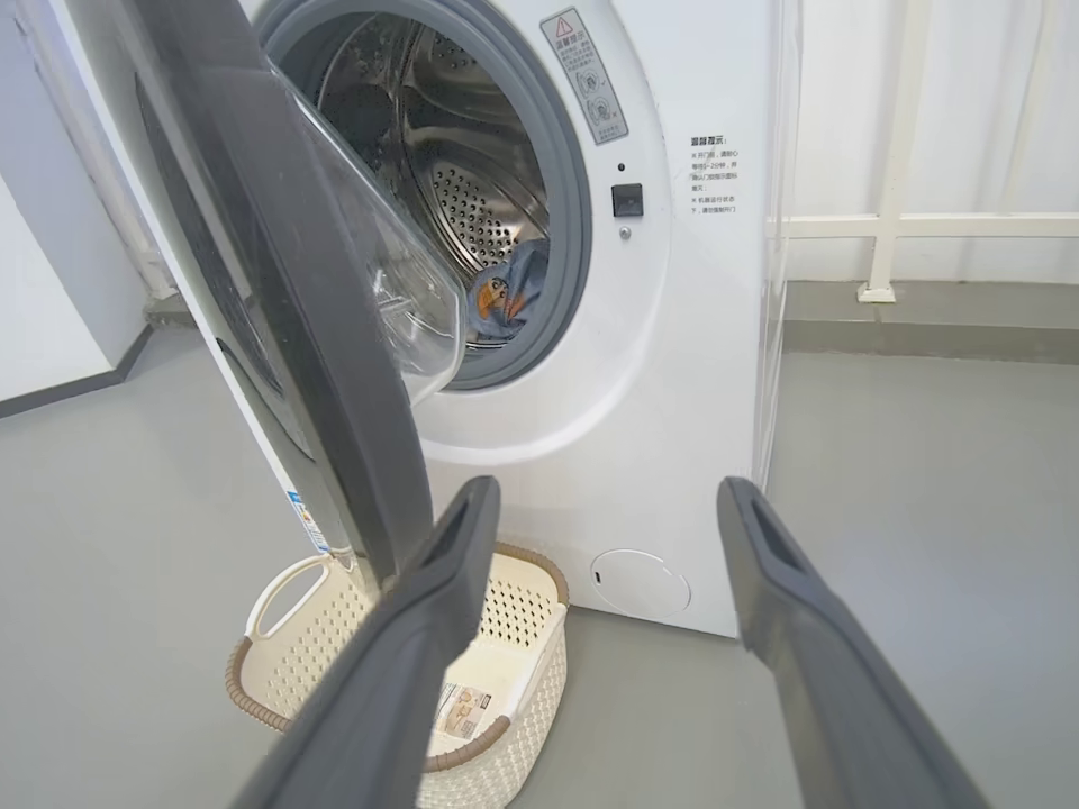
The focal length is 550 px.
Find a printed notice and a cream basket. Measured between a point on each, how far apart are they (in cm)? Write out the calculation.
Printed notice: pixel (713, 155), depth ≈ 33.0 cm
Cream basket: pixel (473, 762), depth ≈ 37.2 cm
Offset in the image plane ≈ 42.4 cm
Depth offset = 37.2 - 33.0 = 4.2 cm
Total distance = √(offset in the image plane² + depth offset²) = √(42.4² + 4.2²) = 42.6 cm
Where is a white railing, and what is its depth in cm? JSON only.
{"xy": [888, 226], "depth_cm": 100.4}
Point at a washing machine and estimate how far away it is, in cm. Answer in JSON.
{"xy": [563, 133], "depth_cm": 36.7}
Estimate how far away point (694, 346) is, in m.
0.40
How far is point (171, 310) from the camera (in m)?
1.58
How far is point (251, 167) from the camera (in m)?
0.16
